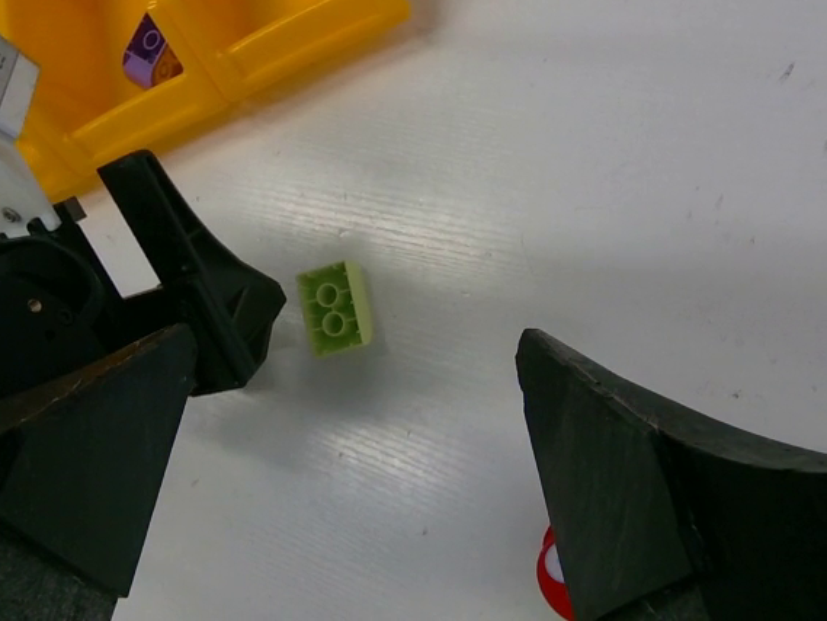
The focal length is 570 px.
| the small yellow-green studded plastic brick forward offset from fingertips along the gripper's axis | 107 millimetres |
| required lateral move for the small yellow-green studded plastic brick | Left |
